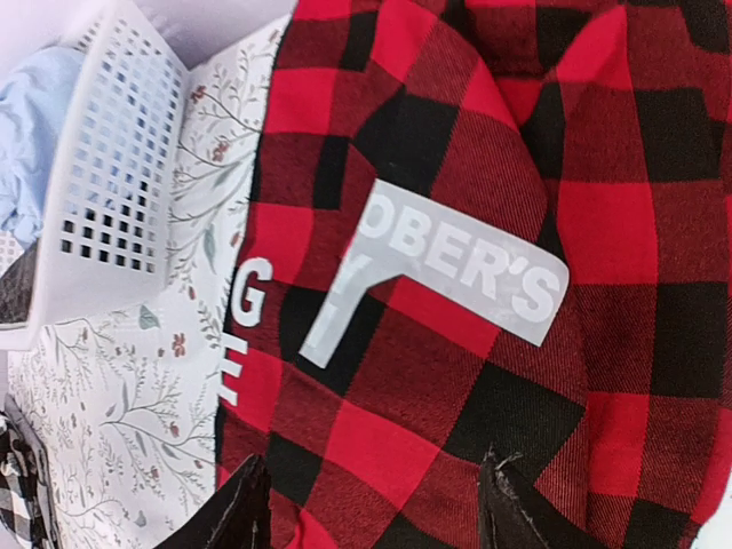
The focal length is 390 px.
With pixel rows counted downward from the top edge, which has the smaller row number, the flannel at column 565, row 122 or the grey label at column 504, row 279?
The flannel
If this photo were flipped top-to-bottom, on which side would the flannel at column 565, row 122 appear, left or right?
Right
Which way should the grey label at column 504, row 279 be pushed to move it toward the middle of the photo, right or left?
Left
